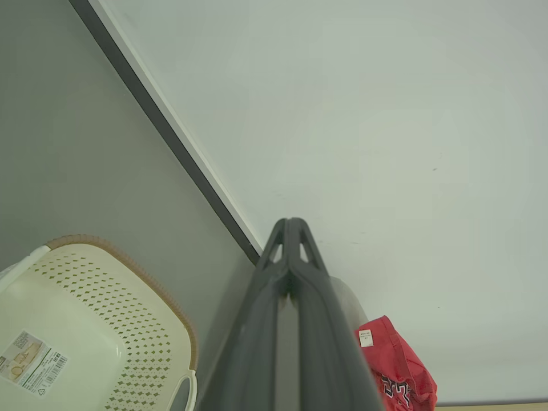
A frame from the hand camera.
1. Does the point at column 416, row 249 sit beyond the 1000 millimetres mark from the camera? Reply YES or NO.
NO.
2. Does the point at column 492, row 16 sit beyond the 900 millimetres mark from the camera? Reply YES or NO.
NO.
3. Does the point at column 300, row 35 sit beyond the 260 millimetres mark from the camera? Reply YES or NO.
YES.
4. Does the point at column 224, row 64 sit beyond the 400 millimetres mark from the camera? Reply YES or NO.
YES.
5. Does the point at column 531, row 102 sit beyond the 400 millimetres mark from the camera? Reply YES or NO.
YES.
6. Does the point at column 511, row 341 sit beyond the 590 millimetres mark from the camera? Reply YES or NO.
YES.
